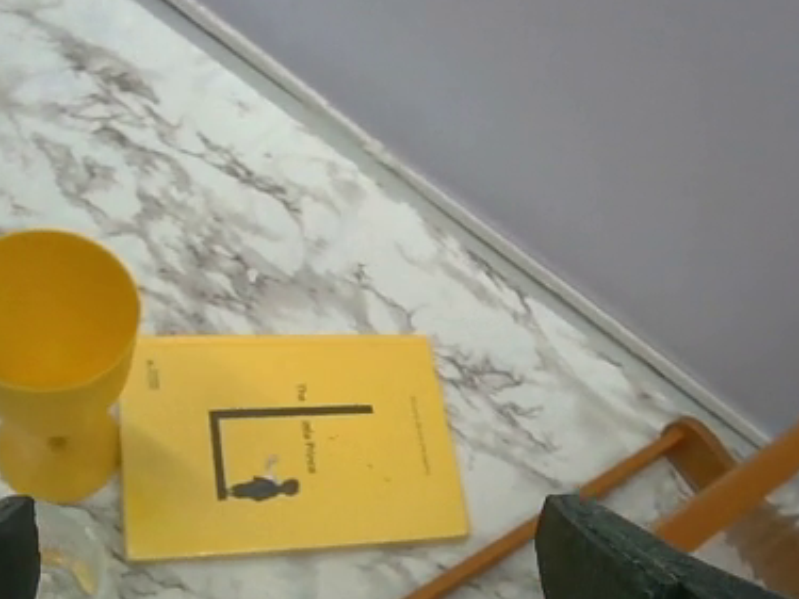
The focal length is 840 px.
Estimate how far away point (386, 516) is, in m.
0.530
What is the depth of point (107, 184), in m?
0.607
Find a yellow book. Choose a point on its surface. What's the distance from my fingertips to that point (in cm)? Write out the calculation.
Where the fingertips would meet: at (289, 510), depth ≈ 14.9 cm
Yellow book: at (265, 444), depth ≈ 53.1 cm
Forward = object depth - fingertip depth = 53.1 - 14.9 = 38.2 cm
Right of the fingertips ≈ -3.3 cm
Down from the fingertips ≈ 0.6 cm
Distance = sqrt(forward^2 + right^2 + down^2) = sqrt(38.2^2 + (-3.3)^2 + 0.6^2) = 38.3 cm
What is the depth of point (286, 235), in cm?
62.7
